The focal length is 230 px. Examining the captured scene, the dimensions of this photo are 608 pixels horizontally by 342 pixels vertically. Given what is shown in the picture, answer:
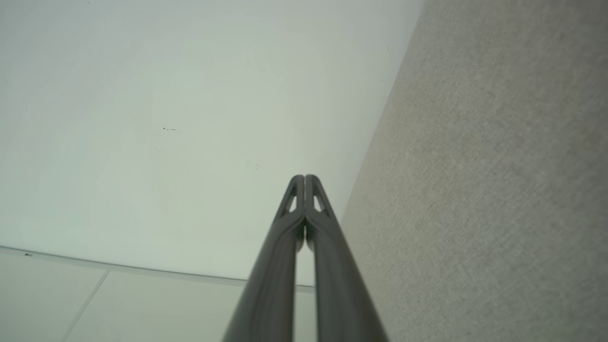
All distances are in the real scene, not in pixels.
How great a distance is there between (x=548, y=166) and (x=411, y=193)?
0.438 ft

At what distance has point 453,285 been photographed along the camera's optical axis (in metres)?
0.179

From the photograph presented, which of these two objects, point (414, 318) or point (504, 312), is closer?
point (504, 312)

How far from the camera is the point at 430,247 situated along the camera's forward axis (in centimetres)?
21.0

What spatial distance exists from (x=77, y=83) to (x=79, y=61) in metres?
0.057

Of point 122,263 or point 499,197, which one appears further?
point 122,263

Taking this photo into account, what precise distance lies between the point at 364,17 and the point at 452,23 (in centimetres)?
30.5

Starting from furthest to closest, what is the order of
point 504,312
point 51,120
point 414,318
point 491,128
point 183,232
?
1. point 183,232
2. point 51,120
3. point 414,318
4. point 491,128
5. point 504,312

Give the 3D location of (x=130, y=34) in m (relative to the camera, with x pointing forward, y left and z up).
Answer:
(0.476, 0.361, 0.279)

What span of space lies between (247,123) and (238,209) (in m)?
0.269

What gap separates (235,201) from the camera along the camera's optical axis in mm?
696

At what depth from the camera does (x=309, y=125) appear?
0.611 meters

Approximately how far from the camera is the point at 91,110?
557 millimetres

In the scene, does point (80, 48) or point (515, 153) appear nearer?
point (515, 153)

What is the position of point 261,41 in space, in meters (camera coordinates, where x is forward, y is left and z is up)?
(0.508, 0.089, 0.276)

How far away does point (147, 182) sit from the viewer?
66.7 cm

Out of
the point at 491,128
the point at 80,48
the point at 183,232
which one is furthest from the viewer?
the point at 183,232

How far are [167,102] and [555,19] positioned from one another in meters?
0.641

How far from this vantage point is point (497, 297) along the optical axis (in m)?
0.144

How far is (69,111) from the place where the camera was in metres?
0.556

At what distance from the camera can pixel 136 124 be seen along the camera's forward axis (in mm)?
577

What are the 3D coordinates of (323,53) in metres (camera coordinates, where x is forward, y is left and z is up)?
(0.519, -0.047, 0.254)

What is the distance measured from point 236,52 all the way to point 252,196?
1.257 feet
